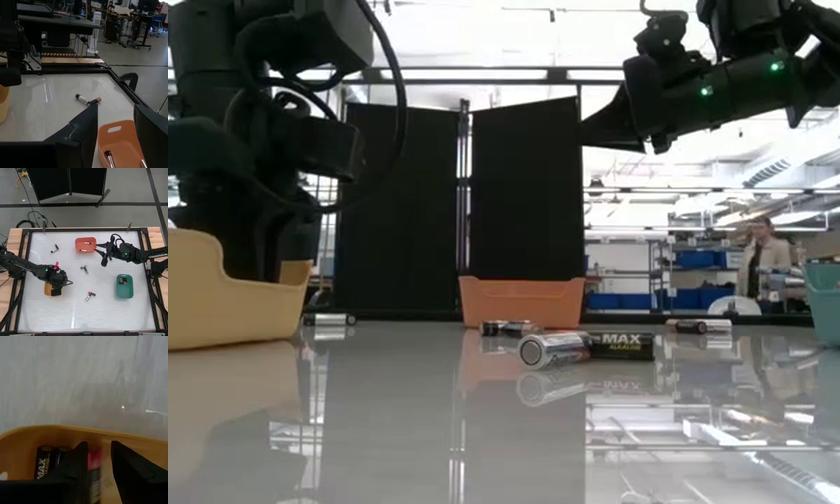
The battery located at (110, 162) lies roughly twenty-two centimetres from the fingertips.
